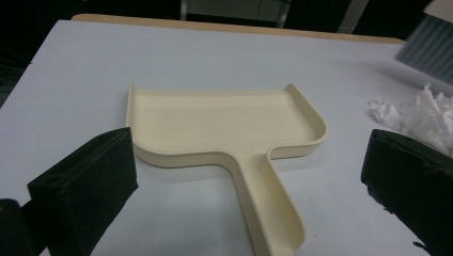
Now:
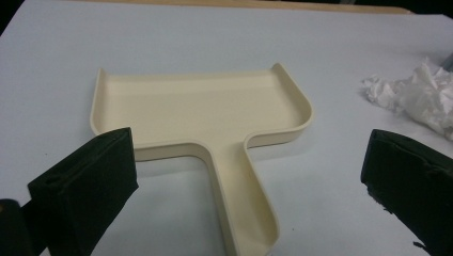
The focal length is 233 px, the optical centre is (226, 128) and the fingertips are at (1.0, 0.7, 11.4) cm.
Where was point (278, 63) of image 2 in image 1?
[291, 84]
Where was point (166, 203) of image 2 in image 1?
[195, 209]
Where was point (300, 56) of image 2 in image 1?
[310, 78]
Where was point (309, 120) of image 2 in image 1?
[324, 135]
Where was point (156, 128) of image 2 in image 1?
[183, 138]
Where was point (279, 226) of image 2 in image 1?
[305, 229]
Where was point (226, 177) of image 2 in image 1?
[253, 183]
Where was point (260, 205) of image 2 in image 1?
[284, 211]
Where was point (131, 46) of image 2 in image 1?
[156, 64]
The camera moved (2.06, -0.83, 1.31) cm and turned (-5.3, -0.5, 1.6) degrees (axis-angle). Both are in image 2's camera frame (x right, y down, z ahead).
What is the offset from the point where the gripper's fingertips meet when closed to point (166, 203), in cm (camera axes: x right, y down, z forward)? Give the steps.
In image 1: (195, 209)
Lens distortion: small
With the camera's turn undone = (195, 209) rotated by (5.3, 0.5, -1.6) degrees = (200, 186)
Shift in x = 200 - 166 = 34 px
Pixels from centre = 200 - 226 = -26 px
Depth = (focal length * move right - pixels from centre * move ahead) / shift = (233 * 2.06 - (-26) * 1.31) / 34 = (479.98 - (-34.06)) / 34 = 514.04 / 34 = 15.1 cm
Right of the camera = (x - centre x) * depth / focal length = (166 - 226) * 15.1 / 233 = -3.9 cm
Down from the camera = (y - centre y) * depth / focal length = (203 - 128) * 15.1 / 233 = 4.9 cm
Offset = (right, down, depth) - fingertips = (-3.9, 4.9, 15.1) - (1.0, 0.7, 11.4) = (-4.9, 4.2, 3.7) cm
Between the fingers? no
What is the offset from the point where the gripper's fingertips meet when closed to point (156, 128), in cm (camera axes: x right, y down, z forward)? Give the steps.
In image 1: (183, 138)
Lens distortion: small
With the camera's turn undone = (183, 138) rotated by (5.3, 0.5, -1.6) degrees = (185, 118)
Shift in x = 185 - 156 = 29 px
Pixels from centre = 185 - 226 = -41 px
Depth = (focal length * move right - pixels from centre * move ahead) / shift = (233 * 2.06 - (-41) * 1.31) / 29 = (479.98 - (-53.71)) / 29 = 533.69 / 29 = 18.4 cm
Right of the camera = (x - centre x) * depth / focal length = (156 - 226) * 18.4 / 233 = -5.5 cm
Down from the camera = (y - centre y) * depth / focal length = (128 - 128) * 18.4 / 233 = 0.0 cm
Offset = (right, down, depth) - fingertips = (-5.5, 0.0, 18.4) - (1.0, 0.7, 11.4) = (-6.5, -0.7, 7.0) cm
Between the fingers? no
